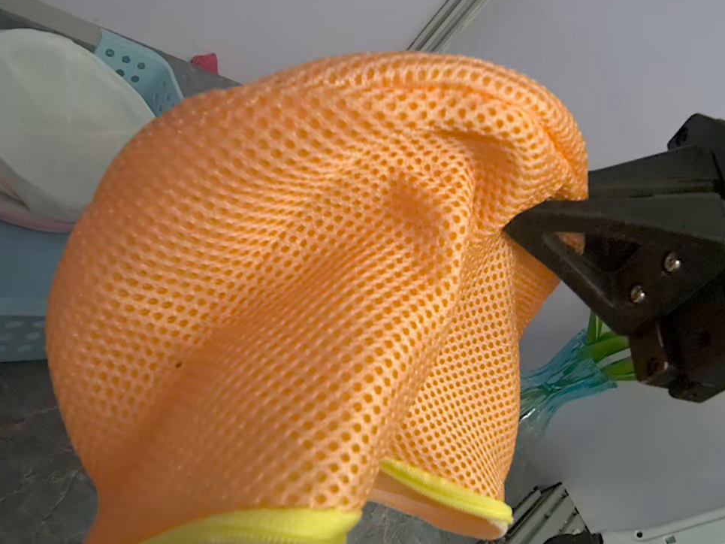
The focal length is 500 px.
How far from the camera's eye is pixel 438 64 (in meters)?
0.131

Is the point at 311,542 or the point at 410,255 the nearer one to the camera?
the point at 311,542

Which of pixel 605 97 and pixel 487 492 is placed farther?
pixel 605 97

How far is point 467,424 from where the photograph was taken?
16.1 cm

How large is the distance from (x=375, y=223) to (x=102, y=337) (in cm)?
7.8

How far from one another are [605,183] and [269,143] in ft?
0.387

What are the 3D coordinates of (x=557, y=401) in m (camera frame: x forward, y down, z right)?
(0.682, 0.173, 0.279)

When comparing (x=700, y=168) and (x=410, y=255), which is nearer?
(x=410, y=255)

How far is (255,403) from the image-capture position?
11.9 centimetres

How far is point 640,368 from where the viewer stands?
19.8 centimetres

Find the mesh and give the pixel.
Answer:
(291, 276)

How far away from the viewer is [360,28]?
86.1 cm

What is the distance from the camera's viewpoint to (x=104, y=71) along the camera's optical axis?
1.713ft

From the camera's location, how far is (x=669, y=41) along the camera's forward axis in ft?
2.300

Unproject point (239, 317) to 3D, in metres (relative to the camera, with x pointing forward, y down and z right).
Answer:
(0.141, 0.012, -0.032)

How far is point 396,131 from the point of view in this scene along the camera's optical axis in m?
0.135

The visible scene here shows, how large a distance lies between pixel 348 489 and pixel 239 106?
0.091m

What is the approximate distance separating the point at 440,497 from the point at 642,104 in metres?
0.751
